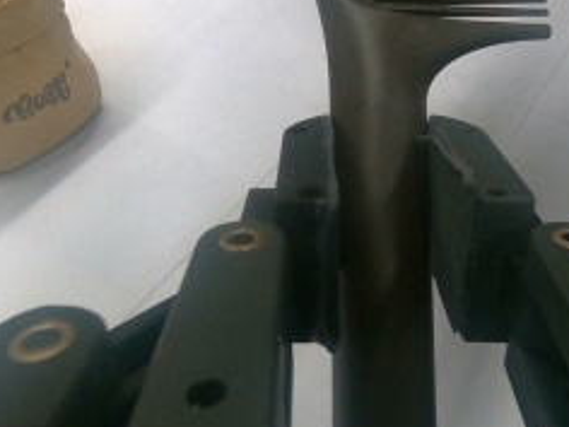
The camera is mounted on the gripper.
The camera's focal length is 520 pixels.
**Question:** Who is nearer to the camera, pixel (247,338) or pixel (295,225)?
**Answer:** pixel (247,338)

**Question:** depth of pixel (261,220)
Give it in centimeters. A rough figure will do. Just the number.
**Answer:** 9

**Question:** Say which is more distant from the camera: pixel (521,242) or pixel (273,165).
**Answer:** pixel (273,165)

**Question:** Is pixel (114,259) nearer than 40 cm to the camera or not? Yes or no?
**Answer:** Yes.

**Question:** What depth does the camera see pixel (541,85) at in centimeters? A rough figure will do. Just the number.
**Answer:** 30

**Question:** Taking depth into account, what's the distance between pixel (114,259) and pixel (273,165) in centimeters? A rough figure will do. Just the number.
**Answer:** 9

**Question:** Any idea how far pixel (541,85) is from pixel (295,225) in centimeters? A rough figure will do. Just the number.
**Answer:** 27

